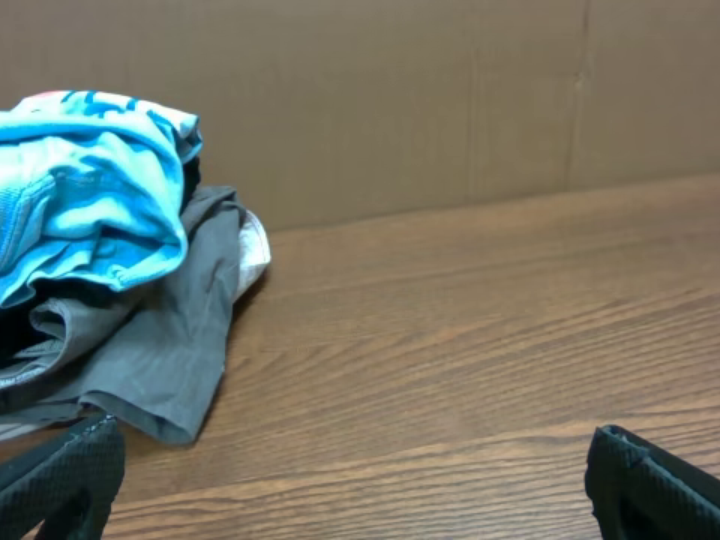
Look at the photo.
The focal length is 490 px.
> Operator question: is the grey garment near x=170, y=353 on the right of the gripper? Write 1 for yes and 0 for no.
0
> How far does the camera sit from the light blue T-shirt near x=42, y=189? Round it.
about 27 centimetres
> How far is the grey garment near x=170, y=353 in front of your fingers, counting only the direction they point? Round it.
about 20 centimetres
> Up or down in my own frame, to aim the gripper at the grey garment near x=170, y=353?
down
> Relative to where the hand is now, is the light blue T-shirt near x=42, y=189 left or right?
left
